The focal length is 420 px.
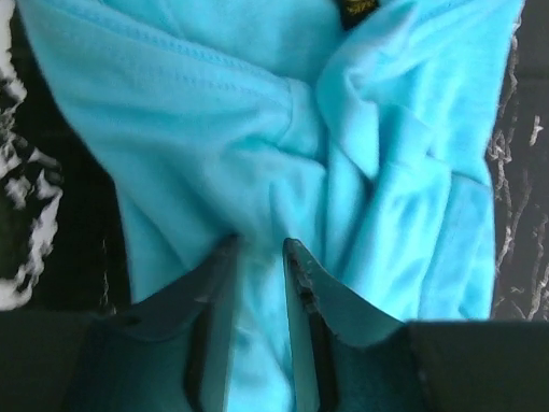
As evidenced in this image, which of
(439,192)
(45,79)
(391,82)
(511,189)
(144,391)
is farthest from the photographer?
(511,189)

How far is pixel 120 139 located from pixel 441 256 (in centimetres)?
15.0

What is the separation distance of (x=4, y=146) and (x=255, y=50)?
81mm

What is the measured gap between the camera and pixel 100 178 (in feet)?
0.411

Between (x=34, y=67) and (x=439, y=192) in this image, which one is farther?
(x=439, y=192)

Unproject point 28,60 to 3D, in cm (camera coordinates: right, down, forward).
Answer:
(-6.6, -3.9, 10.9)

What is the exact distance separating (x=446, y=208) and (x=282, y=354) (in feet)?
0.320

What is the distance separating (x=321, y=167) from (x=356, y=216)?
0.085ft

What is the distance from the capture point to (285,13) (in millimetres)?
141

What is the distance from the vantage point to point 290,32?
0.471 ft

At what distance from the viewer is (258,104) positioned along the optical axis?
0.130 m

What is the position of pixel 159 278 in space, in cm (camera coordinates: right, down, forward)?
(-3.7, 2.3, 13.4)

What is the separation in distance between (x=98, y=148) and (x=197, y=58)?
3.8cm

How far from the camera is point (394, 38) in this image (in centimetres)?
14.3

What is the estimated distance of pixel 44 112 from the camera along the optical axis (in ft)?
0.372

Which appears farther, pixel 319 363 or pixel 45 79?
pixel 45 79

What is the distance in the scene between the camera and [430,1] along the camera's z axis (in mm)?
150

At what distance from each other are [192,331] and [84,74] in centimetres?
7.6

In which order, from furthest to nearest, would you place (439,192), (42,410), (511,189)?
(511,189) > (439,192) > (42,410)

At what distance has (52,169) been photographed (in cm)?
11.8

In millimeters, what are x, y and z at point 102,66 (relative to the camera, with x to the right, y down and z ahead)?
(-45, -37, 107)

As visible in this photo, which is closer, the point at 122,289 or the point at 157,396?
the point at 157,396

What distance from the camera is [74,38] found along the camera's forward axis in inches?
4.06
